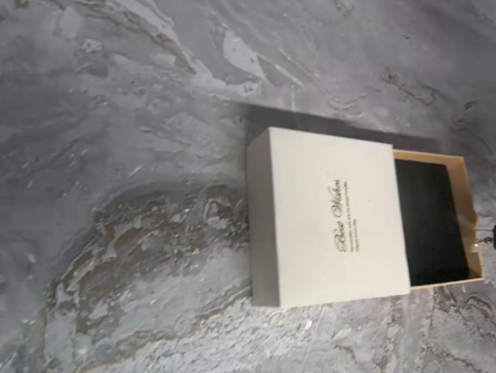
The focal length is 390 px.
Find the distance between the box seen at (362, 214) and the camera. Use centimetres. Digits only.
23.4
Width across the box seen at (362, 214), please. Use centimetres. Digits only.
9.0
